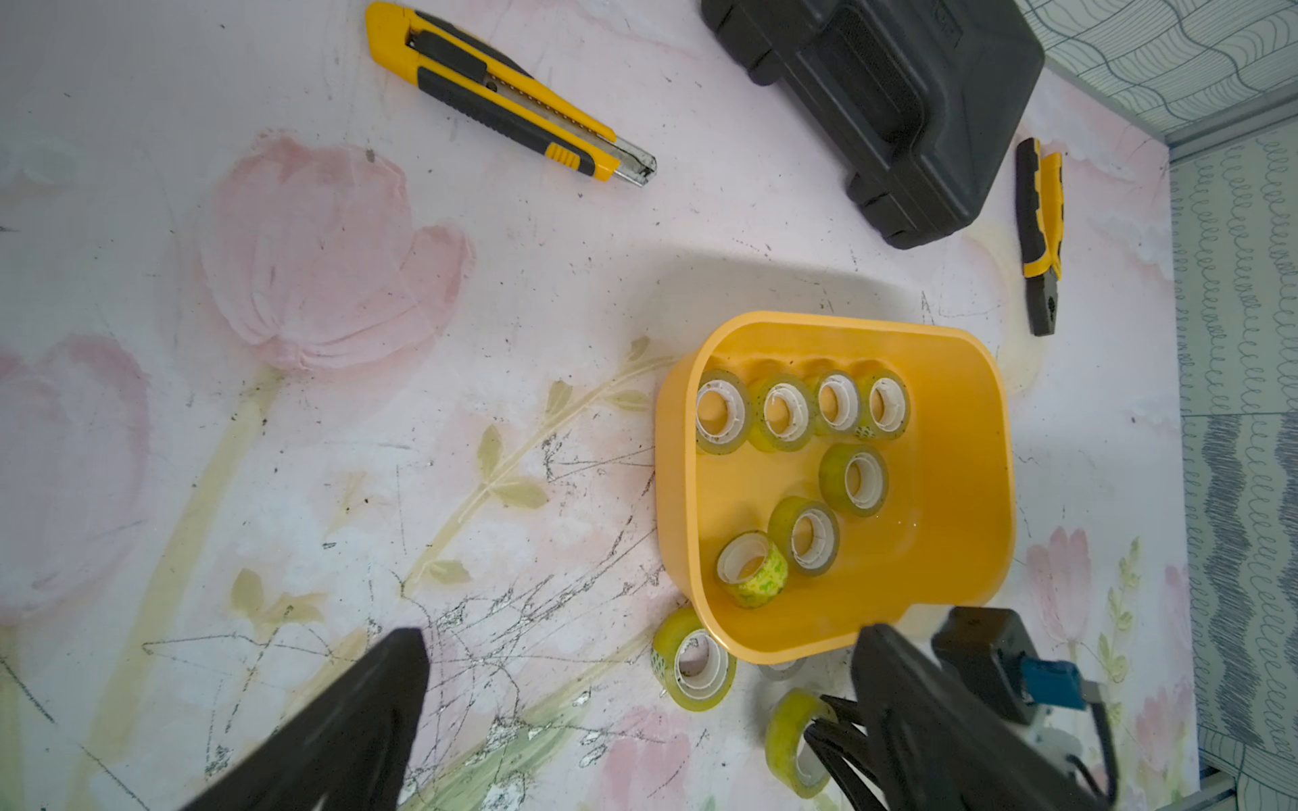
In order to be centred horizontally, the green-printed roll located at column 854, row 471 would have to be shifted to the left.
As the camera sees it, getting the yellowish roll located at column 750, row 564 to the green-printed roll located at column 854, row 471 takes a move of 0.084 m right, 0.047 m up and 0.044 m forward.
